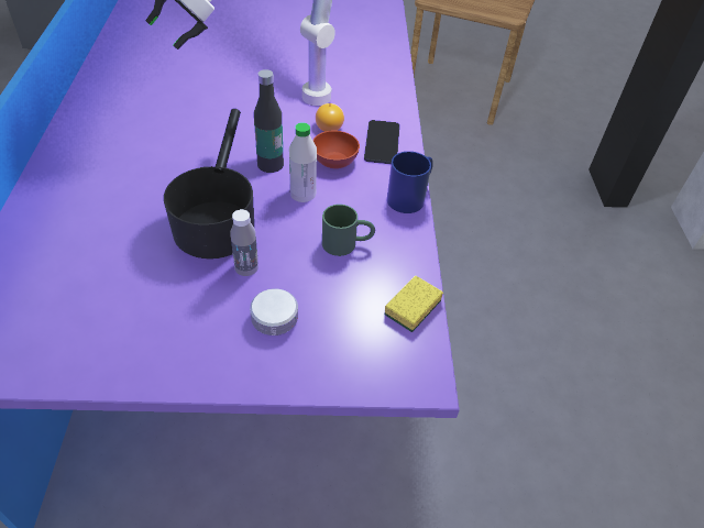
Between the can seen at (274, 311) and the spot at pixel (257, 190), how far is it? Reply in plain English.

distance from the spot at pixel (257, 190) to the can seen at (274, 311) is roughly 37 centimeters

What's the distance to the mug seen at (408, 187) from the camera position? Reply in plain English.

From the lens, the mug seen at (408, 187) is about 126 centimeters away.

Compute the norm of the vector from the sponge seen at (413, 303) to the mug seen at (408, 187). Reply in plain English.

distance from the sponge seen at (413, 303) to the mug seen at (408, 187) is roughly 27 centimeters

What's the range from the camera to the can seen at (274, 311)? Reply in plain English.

Measured from the camera, the can seen at (274, 311) is 108 centimeters away.

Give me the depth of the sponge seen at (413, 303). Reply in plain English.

The depth of the sponge seen at (413, 303) is 112 centimeters.

